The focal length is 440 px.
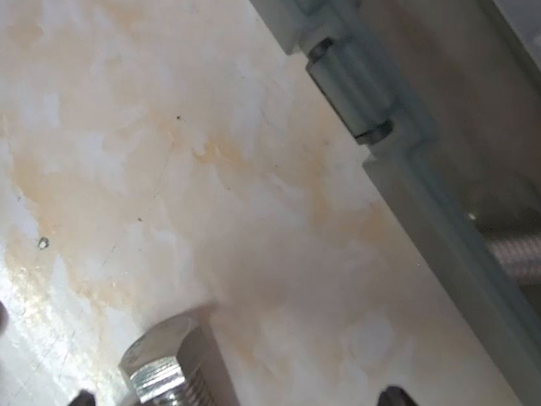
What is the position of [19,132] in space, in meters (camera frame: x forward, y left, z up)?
(0.136, 0.083, 0.022)

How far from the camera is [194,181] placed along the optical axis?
0.141 metres

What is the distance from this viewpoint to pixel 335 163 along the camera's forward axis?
14.4 centimetres

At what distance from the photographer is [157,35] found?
13.8 centimetres

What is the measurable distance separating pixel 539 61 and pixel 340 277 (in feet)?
0.290

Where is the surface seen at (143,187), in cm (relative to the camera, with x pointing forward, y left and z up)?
(14.0, 4.2, 0.5)

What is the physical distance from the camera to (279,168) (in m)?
0.143

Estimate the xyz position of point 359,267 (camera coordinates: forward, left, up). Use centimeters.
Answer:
(14.6, -2.8, -1.9)

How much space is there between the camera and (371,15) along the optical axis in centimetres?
14.0

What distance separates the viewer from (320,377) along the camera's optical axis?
0.484 ft

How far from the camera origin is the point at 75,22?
0.444 ft

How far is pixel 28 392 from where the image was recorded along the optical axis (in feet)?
0.464

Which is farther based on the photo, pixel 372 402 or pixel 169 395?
pixel 372 402

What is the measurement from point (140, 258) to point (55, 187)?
3.5 centimetres

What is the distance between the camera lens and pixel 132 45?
5.40 inches

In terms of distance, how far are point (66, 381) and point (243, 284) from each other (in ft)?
0.213

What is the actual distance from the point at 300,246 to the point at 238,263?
0.82 inches
